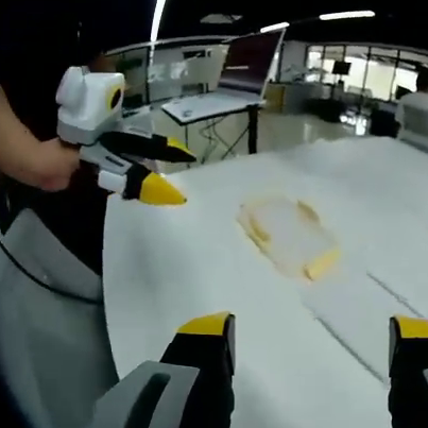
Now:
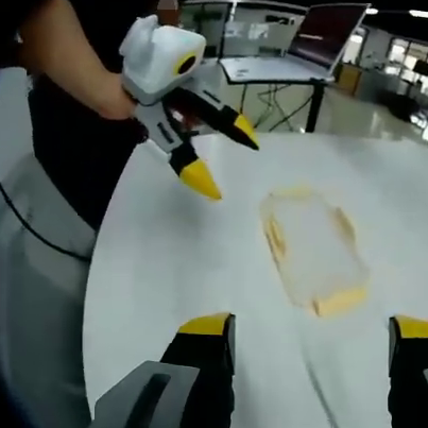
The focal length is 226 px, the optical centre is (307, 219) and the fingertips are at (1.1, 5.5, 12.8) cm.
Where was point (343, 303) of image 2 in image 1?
[326, 267]
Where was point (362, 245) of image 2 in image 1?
[327, 223]
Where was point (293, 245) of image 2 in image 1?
[273, 236]
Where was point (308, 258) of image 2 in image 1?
[288, 242]
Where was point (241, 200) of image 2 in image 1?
[218, 215]
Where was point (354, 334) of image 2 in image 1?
[342, 287]
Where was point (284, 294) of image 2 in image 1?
[278, 272]
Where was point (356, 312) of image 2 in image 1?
[338, 272]
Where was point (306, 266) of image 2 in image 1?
[288, 248]
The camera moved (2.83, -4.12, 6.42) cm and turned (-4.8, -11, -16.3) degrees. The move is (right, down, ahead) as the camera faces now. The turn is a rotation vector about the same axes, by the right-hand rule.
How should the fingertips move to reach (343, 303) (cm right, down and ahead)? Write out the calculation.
Same point in image 1: (326, 267)
Lens distortion: too large to triangulate
Depth ≈ 24.0 cm
Right of the camera ≈ 4.1 cm
Down from the camera ≈ 9.5 cm
From the fingertips = (right, down, depth) - fingertips = (4.1, 9.5, 24.0) - (1.1, 5.5, 12.8) = (3.0, 4.0, 11.2) cm
Between the fingers? no
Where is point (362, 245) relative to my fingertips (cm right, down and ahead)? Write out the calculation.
Same point in image 1: (327, 223)
Lens distortion: small
Without the rotation = (327, 223) rotated by (4.8, 11, 16.3) degrees = (372, 216)
Shift in y = 216 - 245 = -29 px
Pixels from centre = 216 - 219 = -3 px
Depth = (focal length · move down - pixels from centre · move ahead) / shift = (226 · (-4.12) - (-3) · 6.42) / (-29) = (-931.12 - (-19.26)) / (-29) = -911.86 / (-29) = 31.4 cm
Right of the camera ≈ 7.8 cm
Down from the camera ≈ 3.7 cm
From the fingertips = (right, down, depth) - fingertips = (7.8, 3.7, 31.4) - (1.1, 5.5, 12.8) = (6.7, -1.8, 18.6) cm
Between the fingers? no
